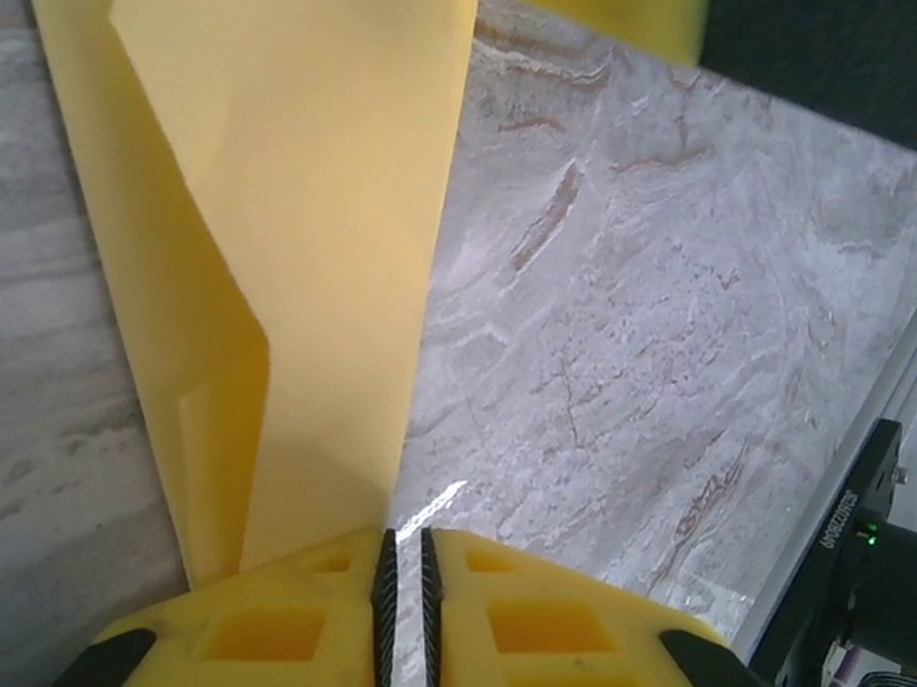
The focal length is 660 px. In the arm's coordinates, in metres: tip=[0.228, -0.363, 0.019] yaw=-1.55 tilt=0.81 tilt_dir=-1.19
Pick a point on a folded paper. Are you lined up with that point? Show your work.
Folded paper: at (305, 216)
Going straight down, the gripper lands at: (374, 546)
Error right in the image ~ -0.012 m
Error up in the image ~ 0.049 m
Image right, in the arm's axes = (cos(yaw), sin(yaw)) = (cos(-1.55), sin(-1.55)) = (0.021, -1.000)
Image up, in the arm's axes = (-sin(yaw), cos(yaw)) = (1.000, 0.021)
Move = error right * image right + error up * image up = -0.012 * (0.021, -1.000) + 0.049 * (1.000, 0.021) = (0.049, 0.013) m
Target = tip + move = (0.228, -0.363) + (0.049, 0.013) = (0.277, -0.350) m
Length of the move = sqrt(0.049**2 + 0.013**2) = 0.051 m
Lined up (within 0.02 m)? 0.051 >= 0.02, so no
